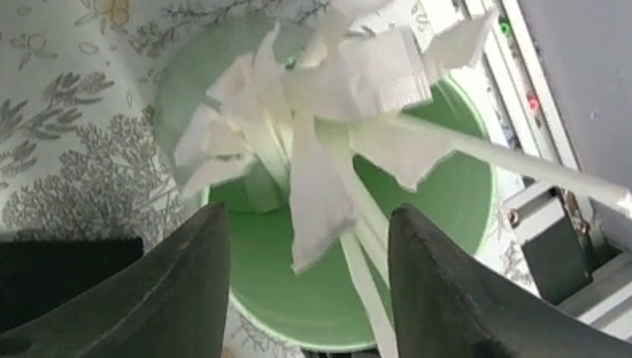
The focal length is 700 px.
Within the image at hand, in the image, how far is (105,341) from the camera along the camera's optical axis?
0.255ft

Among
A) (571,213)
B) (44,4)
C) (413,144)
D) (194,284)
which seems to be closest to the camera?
(194,284)

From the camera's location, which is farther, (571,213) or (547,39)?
(571,213)

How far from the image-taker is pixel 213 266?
122 mm

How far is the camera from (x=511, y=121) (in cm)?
44.9

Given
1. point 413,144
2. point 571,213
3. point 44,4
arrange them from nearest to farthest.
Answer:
point 413,144
point 44,4
point 571,213

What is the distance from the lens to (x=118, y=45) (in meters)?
0.343

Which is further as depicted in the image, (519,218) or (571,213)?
(571,213)

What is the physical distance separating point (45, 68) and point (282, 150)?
0.696 ft

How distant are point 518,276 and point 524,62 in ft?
0.471

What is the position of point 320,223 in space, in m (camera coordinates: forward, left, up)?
(0.160, -0.001, -0.010)

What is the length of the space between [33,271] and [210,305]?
0.252m

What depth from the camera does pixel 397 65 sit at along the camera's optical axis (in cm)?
13.9

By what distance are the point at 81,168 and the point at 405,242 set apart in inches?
10.60

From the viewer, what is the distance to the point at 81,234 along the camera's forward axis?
0.362 m

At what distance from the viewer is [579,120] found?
1.569ft

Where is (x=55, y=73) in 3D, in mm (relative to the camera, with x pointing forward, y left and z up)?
(337, 127, 52)

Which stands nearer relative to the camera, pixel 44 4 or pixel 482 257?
pixel 44 4

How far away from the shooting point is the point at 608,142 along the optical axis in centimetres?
46.2

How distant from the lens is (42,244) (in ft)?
1.132

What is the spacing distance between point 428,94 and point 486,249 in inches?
12.59

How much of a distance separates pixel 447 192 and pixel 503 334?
0.185 meters

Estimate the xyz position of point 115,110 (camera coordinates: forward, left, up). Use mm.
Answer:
(351, 102, 35)
